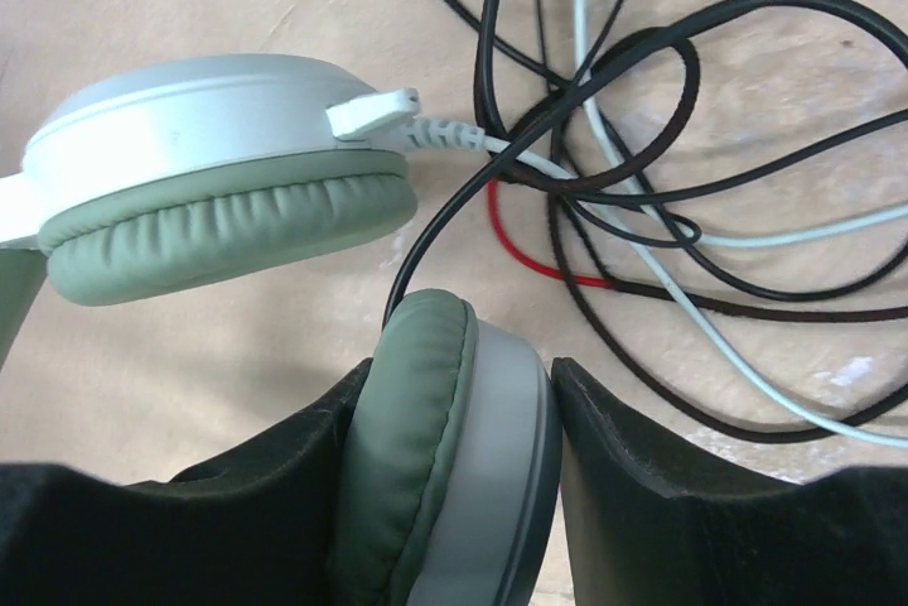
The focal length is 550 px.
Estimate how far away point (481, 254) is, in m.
0.230
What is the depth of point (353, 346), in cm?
25.2
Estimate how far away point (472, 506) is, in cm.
9.2
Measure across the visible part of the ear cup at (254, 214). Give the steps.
Real size ≈ 8.6 cm
Opposite edges: (48, 264), (404, 179)
Apparent size = √((404 - 48)² + (264 - 179)²) = 366 px
